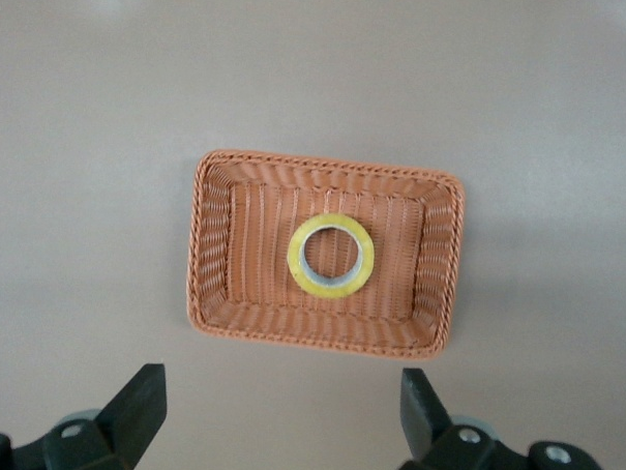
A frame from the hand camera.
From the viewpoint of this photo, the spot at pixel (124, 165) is 57.9 cm away.
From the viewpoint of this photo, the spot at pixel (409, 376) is 14.3 cm away.
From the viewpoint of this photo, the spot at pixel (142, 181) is 58.0 cm away.
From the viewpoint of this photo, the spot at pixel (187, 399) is 60.1 cm away.
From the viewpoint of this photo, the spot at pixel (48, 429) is 61.3 cm away.
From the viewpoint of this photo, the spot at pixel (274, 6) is 55.5 cm away.
